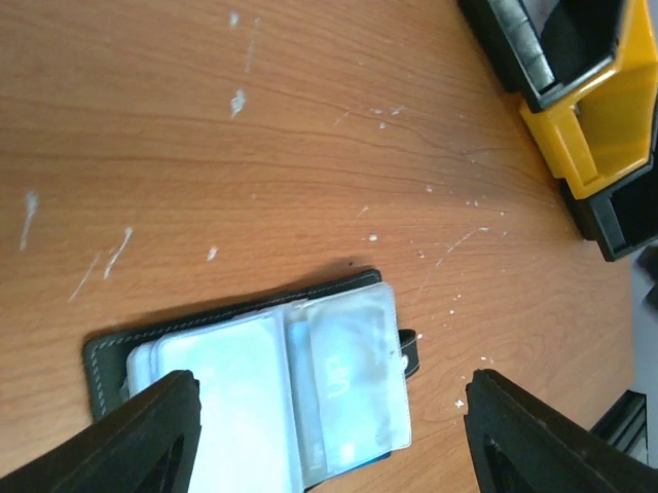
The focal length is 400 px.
Input: Give me the depth of the spot at pixel (243, 147). Measure in centimetres. Digits only.
Output: 18.8
Input: Check whether the distance from the camera to the spot at pixel (521, 201) exceeds 20 centimetres. True or false?
Output: True
Input: Which one is closer to the lens, the spot at pixel (56, 91) or the spot at pixel (299, 199), in this image?
Output: spot at pixel (56, 91)
Input: Identify whichever of the spot at pixel (129, 198) and the spot at pixel (389, 448) lies farther from the camera.
Output: spot at pixel (389, 448)
Input: How far from the camera would you say the spot at pixel (204, 313) is? Measure in centimetres. Digits only.
Output: 17.2
Input: Measure how far the spot at pixel (521, 201) and the spot at pixel (389, 448) are from each other. Measure in centimetres. Digits only.
Output: 26.8
